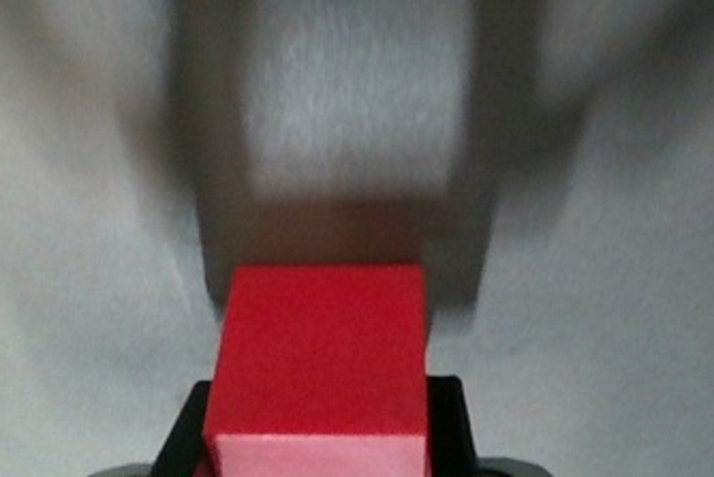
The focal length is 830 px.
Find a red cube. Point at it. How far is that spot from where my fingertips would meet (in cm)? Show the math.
Where the fingertips would meet: at (327, 420), depth ≈ 16.4 cm
Red cube: at (317, 416), depth ≈ 13.1 cm
Forward = object depth − fingertip depth = 13.1 − 16.4 = -3.3 cm
Right of the fingertips ≈ 0.1 cm
Down from the fingertips ≈ -1.3 cm
Distance = √(forward² + right² + down²) = √((-3.3)² + 0.1² + (-1.3)²) = 3.5 cm
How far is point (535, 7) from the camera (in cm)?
12.6
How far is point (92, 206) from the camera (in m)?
0.15
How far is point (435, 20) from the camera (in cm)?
12.8
